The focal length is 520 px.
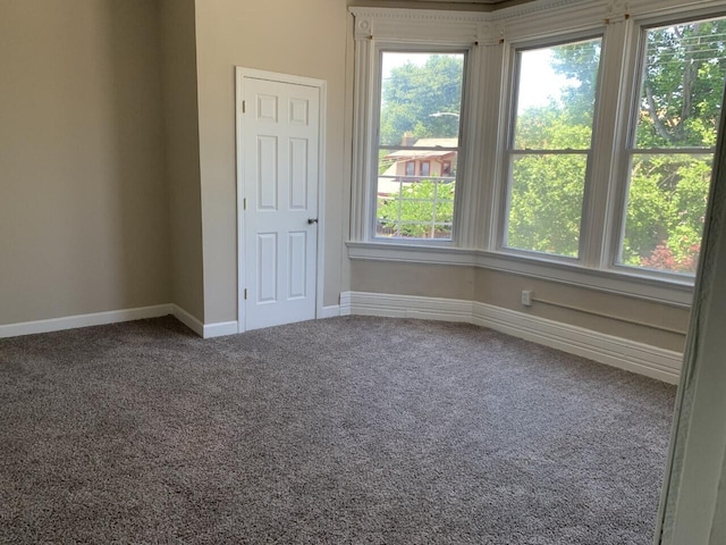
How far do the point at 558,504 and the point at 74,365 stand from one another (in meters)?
3.03

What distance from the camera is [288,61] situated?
413 centimetres

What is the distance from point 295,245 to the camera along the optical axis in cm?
445

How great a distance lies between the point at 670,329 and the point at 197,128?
11.8 feet

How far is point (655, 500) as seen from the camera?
214 cm

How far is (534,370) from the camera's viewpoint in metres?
3.58

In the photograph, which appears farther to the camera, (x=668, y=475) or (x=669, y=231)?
(x=669, y=231)

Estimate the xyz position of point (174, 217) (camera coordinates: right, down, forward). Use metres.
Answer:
(-1.63, -0.47, 4.45)

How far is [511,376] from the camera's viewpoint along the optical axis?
11.4 ft

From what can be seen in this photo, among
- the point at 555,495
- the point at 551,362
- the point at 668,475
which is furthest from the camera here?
the point at 551,362

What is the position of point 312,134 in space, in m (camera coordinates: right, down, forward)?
(-0.43, -1.16, 4.36)

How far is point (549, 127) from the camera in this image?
13.3ft

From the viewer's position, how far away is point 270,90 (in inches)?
161

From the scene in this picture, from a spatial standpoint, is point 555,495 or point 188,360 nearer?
point 555,495

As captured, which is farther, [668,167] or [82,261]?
[82,261]

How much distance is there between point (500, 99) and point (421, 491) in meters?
3.28

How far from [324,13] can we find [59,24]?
200 cm

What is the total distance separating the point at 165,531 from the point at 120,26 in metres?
3.82

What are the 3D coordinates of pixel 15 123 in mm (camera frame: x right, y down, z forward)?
(-2532, -1086, 3770)

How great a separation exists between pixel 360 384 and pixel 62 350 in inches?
85.7

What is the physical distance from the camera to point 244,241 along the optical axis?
4.15m

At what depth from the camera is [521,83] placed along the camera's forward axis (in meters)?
4.22

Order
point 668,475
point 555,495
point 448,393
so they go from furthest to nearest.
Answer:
point 448,393 > point 555,495 > point 668,475
